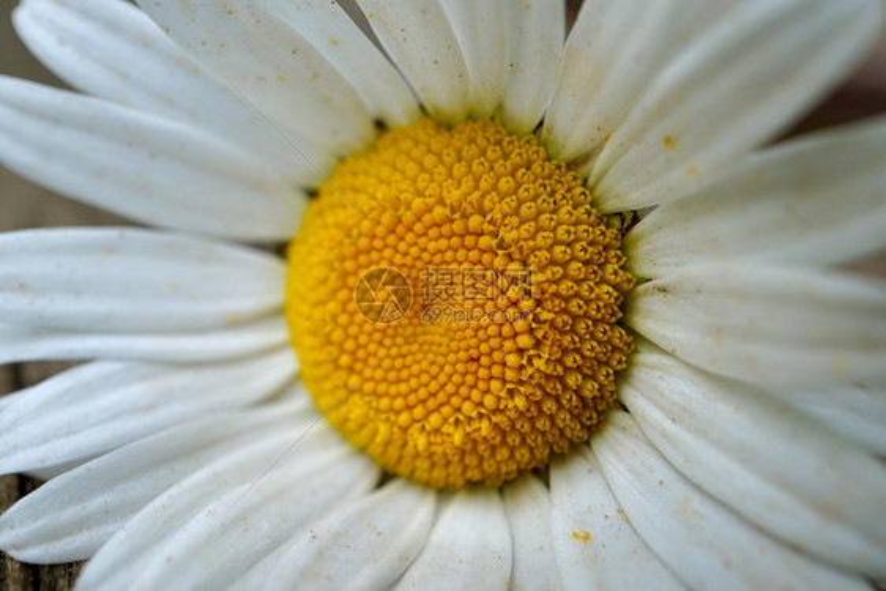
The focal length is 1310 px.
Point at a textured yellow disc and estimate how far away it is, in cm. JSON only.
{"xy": [457, 303], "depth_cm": 6.1}
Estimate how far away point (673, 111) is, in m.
0.05
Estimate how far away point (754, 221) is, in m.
0.05
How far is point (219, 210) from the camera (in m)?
0.07
